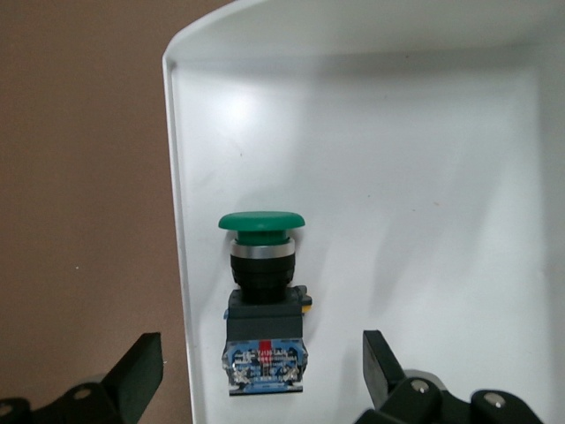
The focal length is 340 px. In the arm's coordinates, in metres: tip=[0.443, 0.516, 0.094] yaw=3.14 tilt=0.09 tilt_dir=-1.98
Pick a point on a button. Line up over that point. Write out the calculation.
Button: at (260, 292)
Going straight down, the gripper lands at: (262, 337)
Offset right in the image ≈ 0.000 m
Offset up in the image ≈ 0.026 m
Image right, in the arm's axes = (cos(yaw), sin(yaw)) = (cos(3.14), sin(3.14)) = (-1.000, 0.002)
Image up, in the arm's axes = (-sin(yaw), cos(yaw)) = (-0.002, -1.000)
Move = offset right × image right + offset up × image up = 0.000 × (-1.000, 0.002) + 0.026 × (-0.002, -1.000) = (0.000, -0.026) m
Target = tip + move = (0.443, 0.516) + (0.000, -0.026) = (0.443, 0.490) m
Distance to move = √(0.000² + (-0.026)²) = 0.026 m
Already lined up (within 0.02 m)? 0.026 ≥ 0.02, so no
